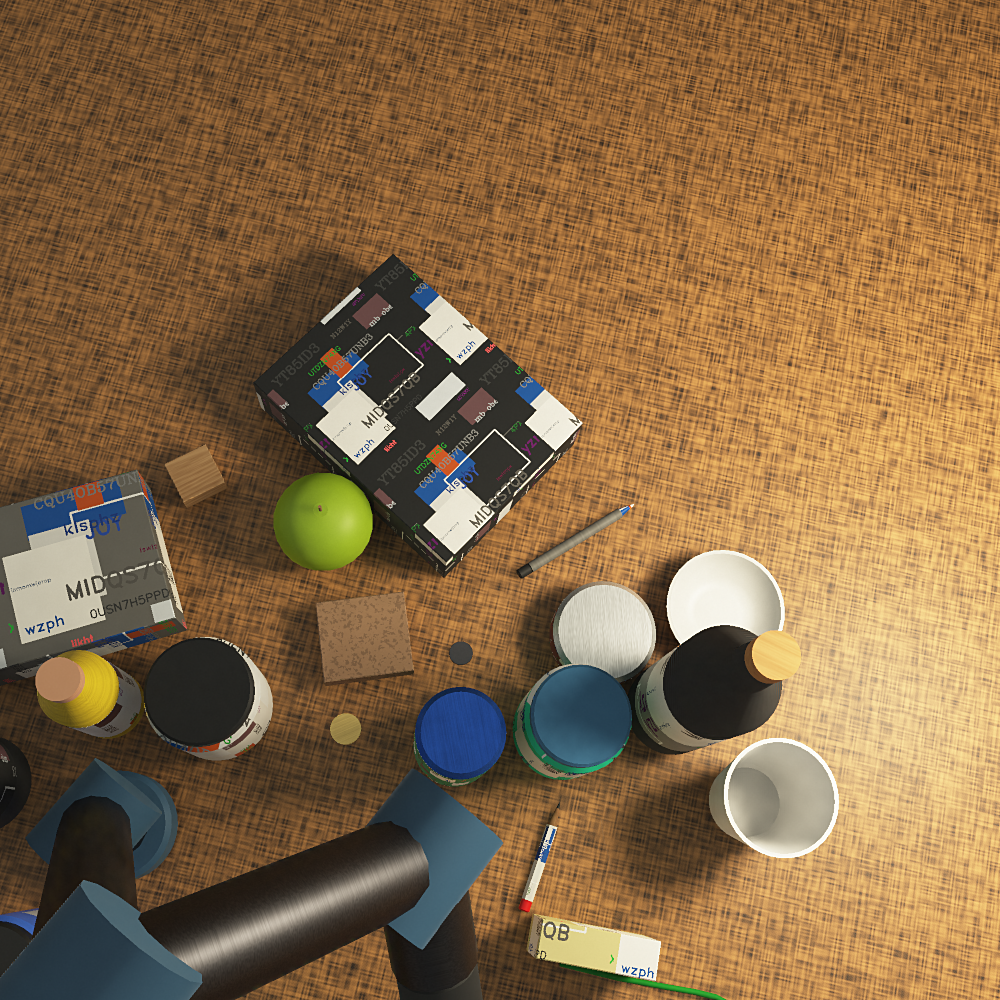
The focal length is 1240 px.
Estimate the camera's range to the surface at (314, 421). (in millimeters) Format: JSON
Answer: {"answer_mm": 1009}
what depth is the bottle seen at (89, 694) at
(in millimeters) Format: JSON
Answer: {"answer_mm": 868}
camera to the can seen at (604, 630) distance pls
(in millimeters) Format: JSON
Answer: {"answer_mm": 1007}
